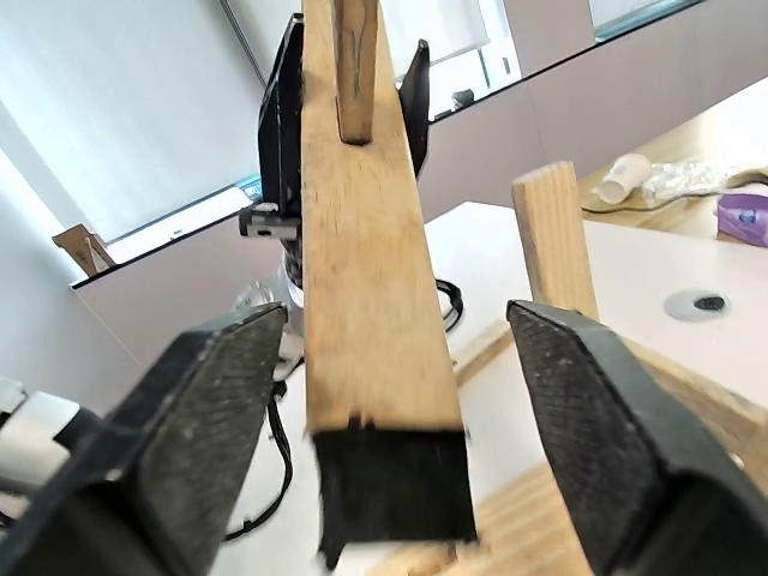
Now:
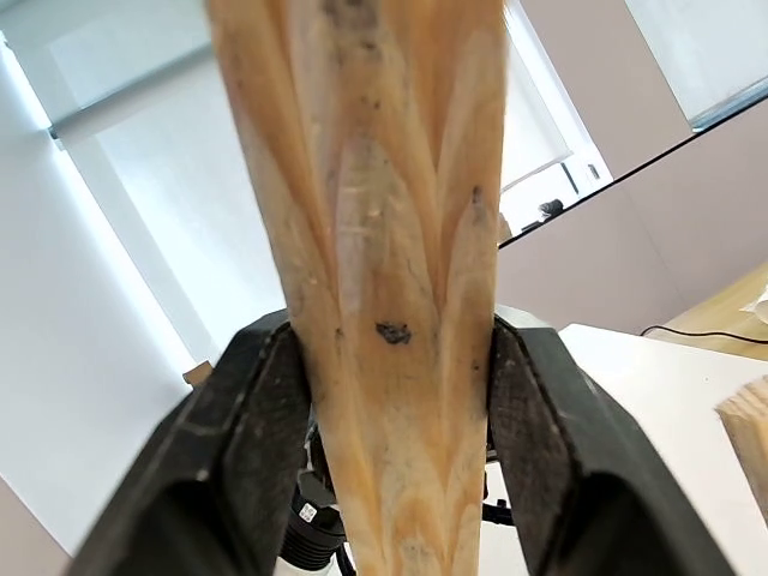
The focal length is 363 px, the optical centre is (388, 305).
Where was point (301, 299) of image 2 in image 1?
moved
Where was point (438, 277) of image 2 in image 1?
moved
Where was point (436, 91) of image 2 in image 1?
out of view
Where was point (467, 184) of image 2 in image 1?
moved
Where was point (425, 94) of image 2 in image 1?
out of view
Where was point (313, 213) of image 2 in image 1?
out of view
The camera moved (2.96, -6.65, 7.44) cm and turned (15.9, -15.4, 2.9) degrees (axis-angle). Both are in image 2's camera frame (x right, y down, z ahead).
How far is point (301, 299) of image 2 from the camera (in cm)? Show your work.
Match in image 1: it moved, so can't triangulate
Depth ≈ 7.0 cm
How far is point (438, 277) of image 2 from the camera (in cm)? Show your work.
Match in image 1: it moved, so can't triangulate
Depth ≈ 6.7 cm
